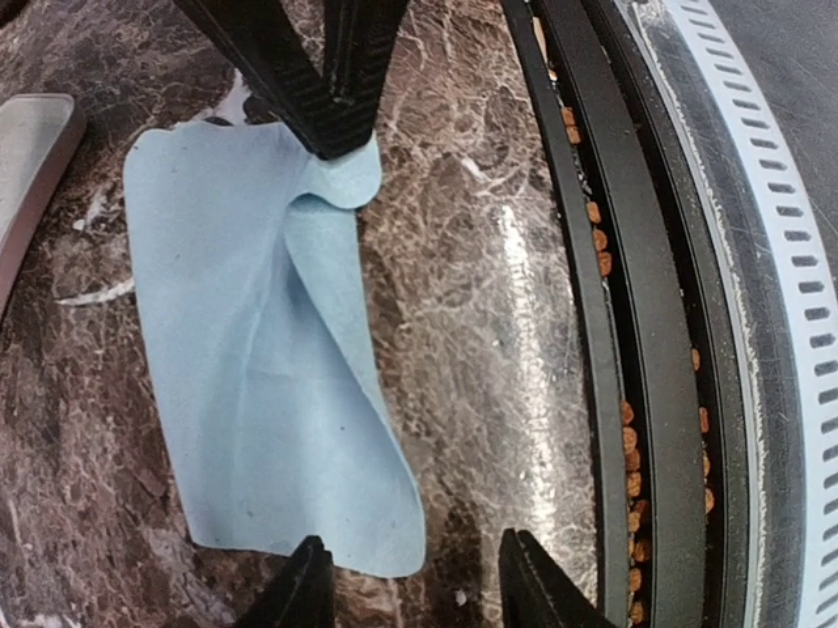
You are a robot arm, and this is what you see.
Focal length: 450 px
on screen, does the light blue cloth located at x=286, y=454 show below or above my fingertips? above
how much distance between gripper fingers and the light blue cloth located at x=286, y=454 0.048 m
